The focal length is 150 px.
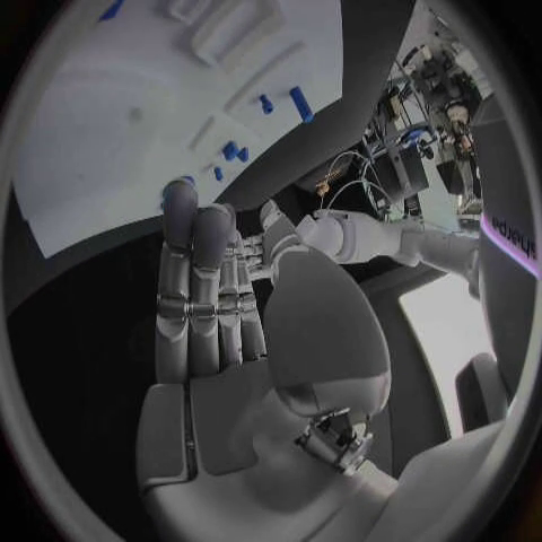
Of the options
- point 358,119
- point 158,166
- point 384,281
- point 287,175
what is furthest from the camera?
point 384,281

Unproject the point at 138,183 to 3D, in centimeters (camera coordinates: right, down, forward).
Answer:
(-18.2, -9.8, 15.5)

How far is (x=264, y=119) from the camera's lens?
0.629 feet

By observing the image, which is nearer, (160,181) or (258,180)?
(160,181)

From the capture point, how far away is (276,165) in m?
0.405

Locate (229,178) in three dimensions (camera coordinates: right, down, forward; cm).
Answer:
(-8.9, -17.6, 33.6)

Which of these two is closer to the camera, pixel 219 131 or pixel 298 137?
pixel 219 131

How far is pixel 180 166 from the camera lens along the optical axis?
19.1 centimetres

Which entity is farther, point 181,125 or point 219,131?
point 219,131

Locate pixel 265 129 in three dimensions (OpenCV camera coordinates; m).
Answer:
(-0.001, -0.195, 0.220)

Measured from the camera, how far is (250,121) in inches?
7.19

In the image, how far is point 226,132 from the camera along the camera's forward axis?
182mm

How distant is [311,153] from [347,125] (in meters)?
0.138

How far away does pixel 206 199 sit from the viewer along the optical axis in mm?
356

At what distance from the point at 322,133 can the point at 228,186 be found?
27.8 centimetres

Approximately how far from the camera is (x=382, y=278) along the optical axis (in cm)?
199.7

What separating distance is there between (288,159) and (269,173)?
0.070 meters

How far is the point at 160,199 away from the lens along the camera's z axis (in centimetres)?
23.3

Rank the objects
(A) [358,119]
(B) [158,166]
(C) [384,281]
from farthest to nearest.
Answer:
(C) [384,281], (A) [358,119], (B) [158,166]

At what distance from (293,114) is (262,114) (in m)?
0.064

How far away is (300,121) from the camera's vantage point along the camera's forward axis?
23.3cm

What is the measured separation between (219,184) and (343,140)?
0.440 metres

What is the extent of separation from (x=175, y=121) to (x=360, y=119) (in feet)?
1.510
